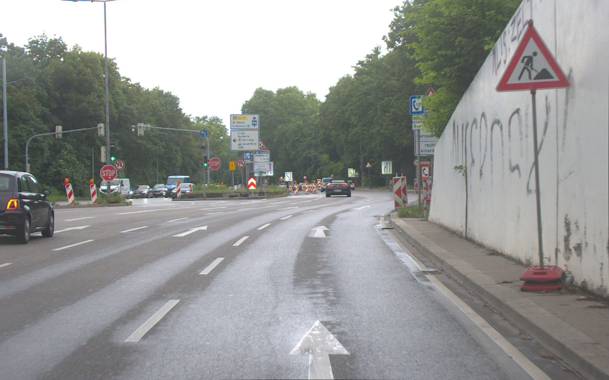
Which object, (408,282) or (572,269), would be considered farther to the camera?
(408,282)

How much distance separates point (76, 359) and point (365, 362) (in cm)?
230

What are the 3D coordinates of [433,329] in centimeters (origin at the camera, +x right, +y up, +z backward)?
(125, -136, -1036)

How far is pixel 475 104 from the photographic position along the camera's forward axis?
20.8 meters

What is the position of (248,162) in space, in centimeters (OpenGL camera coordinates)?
(-362, 158, -7234)

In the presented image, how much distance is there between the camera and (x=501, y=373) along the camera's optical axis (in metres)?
8.13

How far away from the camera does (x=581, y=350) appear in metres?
8.30

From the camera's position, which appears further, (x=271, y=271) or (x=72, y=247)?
(x=72, y=247)

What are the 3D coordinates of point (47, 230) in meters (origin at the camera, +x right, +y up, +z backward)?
(-5.39, -0.93, -22.94)

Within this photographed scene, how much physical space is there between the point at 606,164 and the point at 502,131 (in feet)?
20.3

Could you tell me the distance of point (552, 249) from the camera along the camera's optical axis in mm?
13712

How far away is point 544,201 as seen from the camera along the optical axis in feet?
46.6

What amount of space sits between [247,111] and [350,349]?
70.1 m

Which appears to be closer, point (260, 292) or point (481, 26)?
point (260, 292)

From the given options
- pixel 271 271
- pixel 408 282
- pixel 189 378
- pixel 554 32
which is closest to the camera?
pixel 189 378

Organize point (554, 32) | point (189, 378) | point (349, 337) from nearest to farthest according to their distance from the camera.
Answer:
point (189, 378) → point (349, 337) → point (554, 32)

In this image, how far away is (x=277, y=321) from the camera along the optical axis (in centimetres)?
1080

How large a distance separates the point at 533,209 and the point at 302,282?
11.1 feet

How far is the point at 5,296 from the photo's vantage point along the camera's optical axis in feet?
42.1

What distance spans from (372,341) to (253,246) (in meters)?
11.7

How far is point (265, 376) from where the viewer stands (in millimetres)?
7972

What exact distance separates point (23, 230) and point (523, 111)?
10249mm

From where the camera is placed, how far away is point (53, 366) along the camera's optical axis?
8.31m
